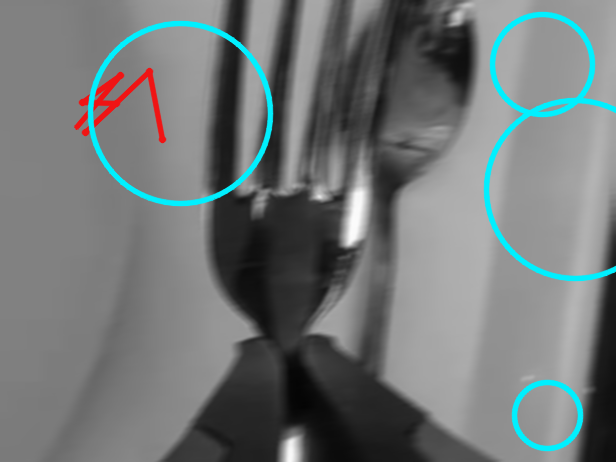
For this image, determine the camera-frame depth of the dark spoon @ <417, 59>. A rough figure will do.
0.16 metres

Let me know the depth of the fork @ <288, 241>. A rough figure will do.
0.11 metres

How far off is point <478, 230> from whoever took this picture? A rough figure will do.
0.19 metres

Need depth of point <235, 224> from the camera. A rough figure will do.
0.11 metres

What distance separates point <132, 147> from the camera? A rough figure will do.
0.15 metres

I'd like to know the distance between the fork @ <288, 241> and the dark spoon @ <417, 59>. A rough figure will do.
0.07 metres

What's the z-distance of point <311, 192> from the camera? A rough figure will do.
0.11 metres

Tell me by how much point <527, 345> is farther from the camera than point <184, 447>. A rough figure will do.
0.13 metres

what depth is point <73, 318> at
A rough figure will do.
0.14 metres

